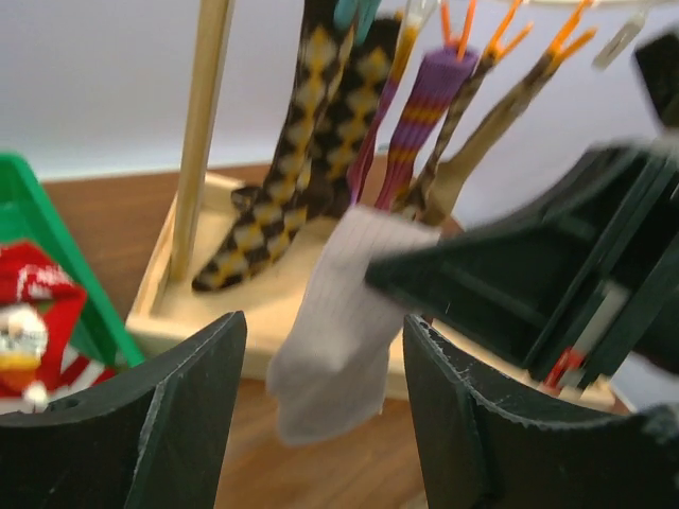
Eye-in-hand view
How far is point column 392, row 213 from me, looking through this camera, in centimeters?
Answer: It's roughly 51.1 cm from the lens.
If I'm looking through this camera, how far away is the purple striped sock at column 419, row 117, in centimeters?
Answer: Somewhere near 40.8 cm.
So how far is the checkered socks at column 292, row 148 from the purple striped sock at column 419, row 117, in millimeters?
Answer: My estimate is 154 mm.
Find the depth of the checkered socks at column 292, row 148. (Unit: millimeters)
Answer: That's 321 mm.
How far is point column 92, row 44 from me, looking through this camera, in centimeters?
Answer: 44.8 cm from the camera.
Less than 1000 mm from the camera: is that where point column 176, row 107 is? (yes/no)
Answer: Yes
